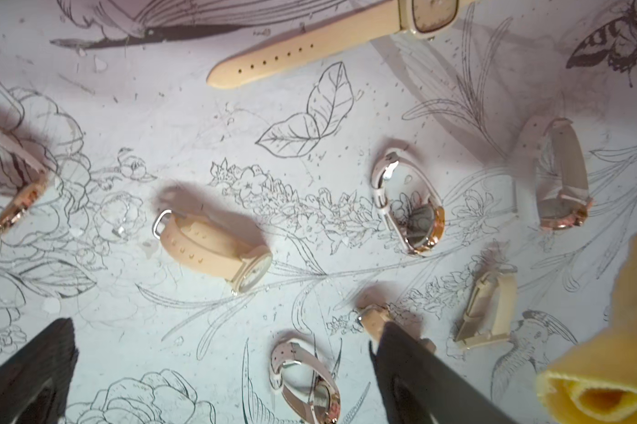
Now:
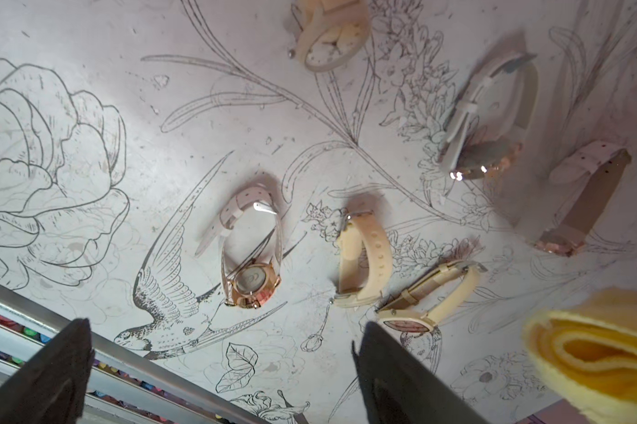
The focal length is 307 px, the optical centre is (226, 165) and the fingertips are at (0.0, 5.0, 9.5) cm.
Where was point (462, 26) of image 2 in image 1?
[333, 173]
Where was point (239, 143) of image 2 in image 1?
[248, 332]
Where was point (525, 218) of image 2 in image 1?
[520, 204]
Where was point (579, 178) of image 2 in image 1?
[538, 152]
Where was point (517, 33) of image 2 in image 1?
[382, 141]
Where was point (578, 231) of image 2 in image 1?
[574, 193]
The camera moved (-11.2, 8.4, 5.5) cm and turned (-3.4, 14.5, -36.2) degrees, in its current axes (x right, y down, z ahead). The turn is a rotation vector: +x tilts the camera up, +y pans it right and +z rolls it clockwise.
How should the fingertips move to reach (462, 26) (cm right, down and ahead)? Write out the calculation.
In image 1: (333, 173)
Lens distortion: small
Corrected for the turn = (333, 173) rotated by (3.4, -14.5, 36.2) degrees = (238, 191)
Shift in x = 238 − 462 = -224 px
Pixels from centre = 238 − 226 = 12 px
Depth = (focal length × move right − pixels from centre × move ahead) ÷ shift = (307 × (-11.2) − 12 × 5.5) ÷ (-224) = (-3438.4 − 66) ÷ (-224) = -3504.4 ÷ (-224) = 15.6 cm
Right of the camera ≈ 12.1 cm
Down from the camera ≈ -6.7 cm
Offset = (right, down, depth) − fingertips = (12.1, -6.7, 15.6) − (0.0, 5.0, 9.5) = (12.1, -11.7, 6.1) cm
Between the fingers? no
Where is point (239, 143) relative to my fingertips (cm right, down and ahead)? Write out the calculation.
In image 1: (248, 332)
Lens distortion: small
Corrected for the turn = (248, 332) rotated by (3.4, -14.5, 36.2) degrees = (74, 275)
Shift in x = 74 − 239 = -165 px
Pixels from centre = 74 − 226 = -152 px
Depth = (focal length × move right − pixels from centre × move ahead) ÷ shift = (307 × (-11.2) − (-152) × 5.5) ÷ (-165) = (-3438.4 − (-836)) ÷ (-165) = -2602.4 ÷ (-165) = 15.8 cm
Right of the camera = (x − centre x) × depth ÷ focal length = (239 − 226) × 15.8 ÷ 307 = 0.7 cm
Down from the camera = (y − centre y) × depth ÷ focal length = (143 − 165) × 15.8 ÷ 307 = -1.1 cm
Offset = (right, down, depth) − fingertips = (0.7, -1.1, 15.8) − (0.0, 5.0, 9.5) = (0.7, -6.1, 6.3) cm
Between the fingers? no
